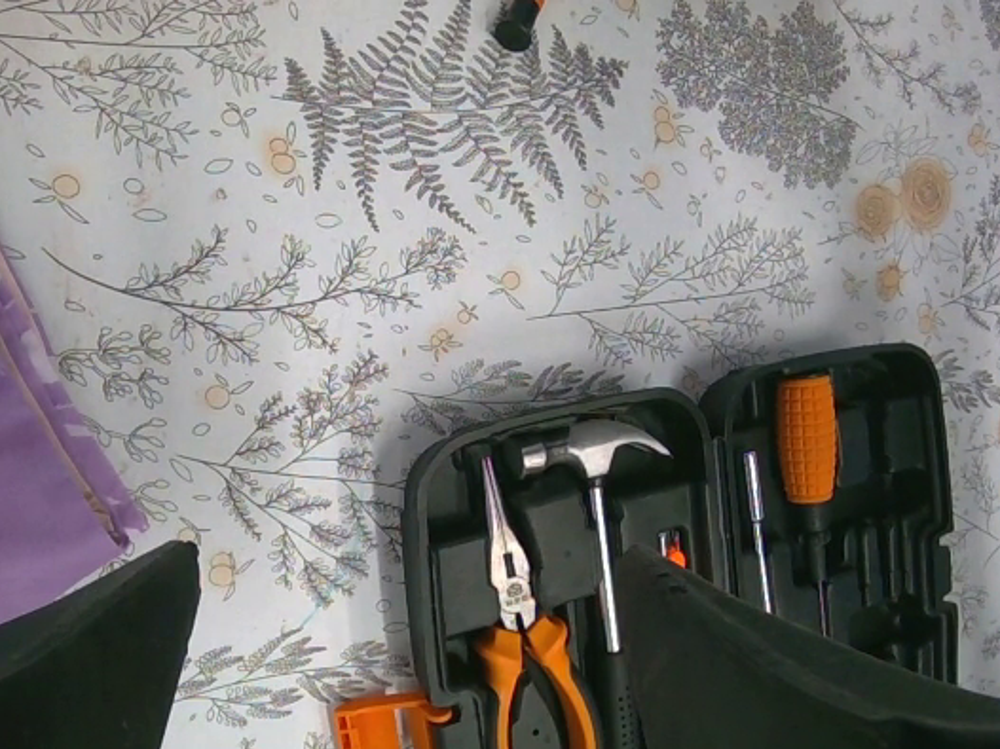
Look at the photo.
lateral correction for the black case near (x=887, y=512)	Right.
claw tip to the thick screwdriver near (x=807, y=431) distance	27.8 cm.
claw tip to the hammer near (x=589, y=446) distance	18.1 cm.
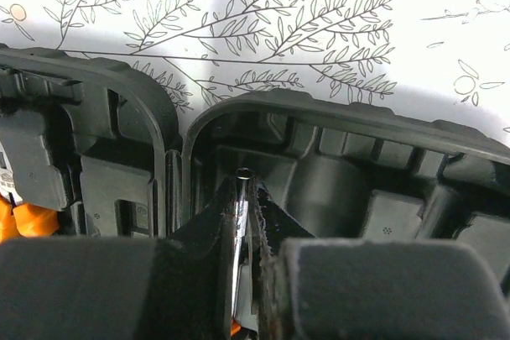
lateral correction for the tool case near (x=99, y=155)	Left.
